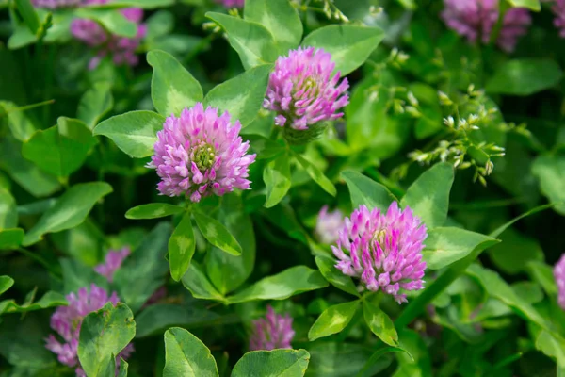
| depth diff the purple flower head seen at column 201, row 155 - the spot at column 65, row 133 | -42 millimetres |
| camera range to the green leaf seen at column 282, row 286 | 287 millimetres |
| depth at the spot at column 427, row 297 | 297 millimetres |
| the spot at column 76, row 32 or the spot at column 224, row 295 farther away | The spot at column 76, row 32 |
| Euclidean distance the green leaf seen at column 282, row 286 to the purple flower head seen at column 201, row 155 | 49 millimetres |
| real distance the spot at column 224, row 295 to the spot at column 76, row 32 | 134 millimetres |
